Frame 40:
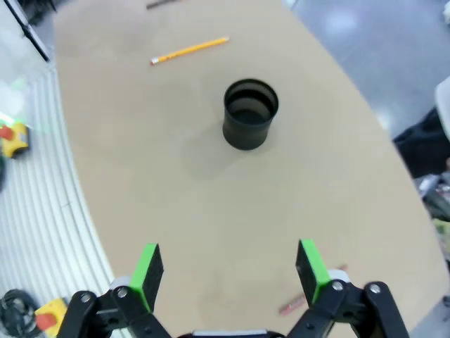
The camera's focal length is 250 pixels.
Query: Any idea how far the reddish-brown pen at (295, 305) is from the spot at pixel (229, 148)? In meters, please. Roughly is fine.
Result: ~0.30 m
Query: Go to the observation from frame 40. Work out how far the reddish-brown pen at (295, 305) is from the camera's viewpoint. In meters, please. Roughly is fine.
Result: ~0.38 m
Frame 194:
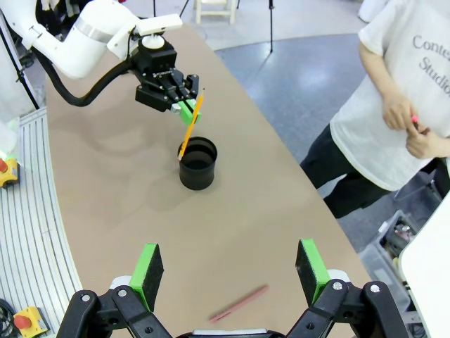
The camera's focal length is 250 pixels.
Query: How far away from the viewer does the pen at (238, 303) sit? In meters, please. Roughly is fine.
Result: ~0.48 m
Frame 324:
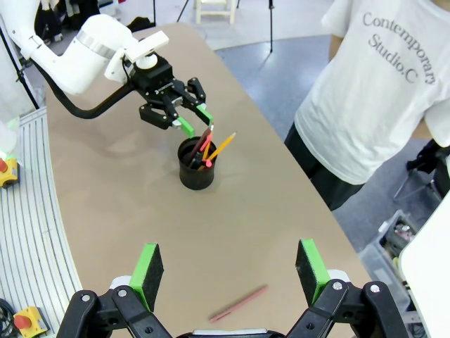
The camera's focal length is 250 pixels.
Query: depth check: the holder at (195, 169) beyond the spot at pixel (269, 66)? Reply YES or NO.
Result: NO
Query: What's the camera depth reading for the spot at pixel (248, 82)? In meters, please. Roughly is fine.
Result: ~2.14 m
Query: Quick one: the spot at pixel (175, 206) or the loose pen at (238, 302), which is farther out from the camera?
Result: The spot at pixel (175, 206)
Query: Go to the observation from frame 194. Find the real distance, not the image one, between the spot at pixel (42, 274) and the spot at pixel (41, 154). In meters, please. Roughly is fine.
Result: ~0.41 m
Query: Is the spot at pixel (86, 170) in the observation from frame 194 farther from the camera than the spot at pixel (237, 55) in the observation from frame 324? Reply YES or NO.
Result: NO
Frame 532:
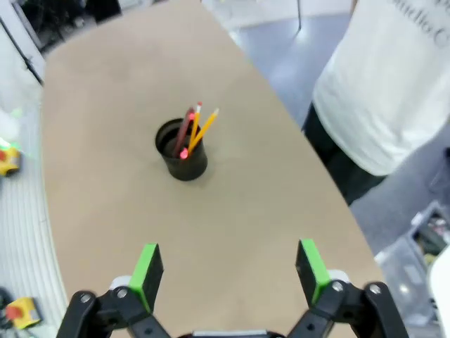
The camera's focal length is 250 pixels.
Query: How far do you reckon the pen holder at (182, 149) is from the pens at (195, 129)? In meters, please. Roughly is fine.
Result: ~0.04 m
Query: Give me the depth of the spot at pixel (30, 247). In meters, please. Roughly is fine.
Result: ~0.58 m
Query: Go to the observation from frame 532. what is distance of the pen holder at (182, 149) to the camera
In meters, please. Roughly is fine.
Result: ~0.43 m
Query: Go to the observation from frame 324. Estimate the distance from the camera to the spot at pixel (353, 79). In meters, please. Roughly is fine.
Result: ~0.57 m
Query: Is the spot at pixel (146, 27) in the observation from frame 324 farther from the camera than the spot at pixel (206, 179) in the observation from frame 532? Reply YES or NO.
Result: YES
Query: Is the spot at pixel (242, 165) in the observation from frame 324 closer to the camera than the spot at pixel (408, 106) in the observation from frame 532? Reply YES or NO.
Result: NO
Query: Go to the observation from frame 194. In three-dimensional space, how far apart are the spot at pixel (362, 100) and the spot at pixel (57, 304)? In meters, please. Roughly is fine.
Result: ~1.03 m
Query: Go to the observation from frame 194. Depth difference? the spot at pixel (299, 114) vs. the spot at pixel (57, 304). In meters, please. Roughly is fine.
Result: ~1.50 m
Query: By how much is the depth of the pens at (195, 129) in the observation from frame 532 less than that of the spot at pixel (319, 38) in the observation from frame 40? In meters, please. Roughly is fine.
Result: 1.31 m
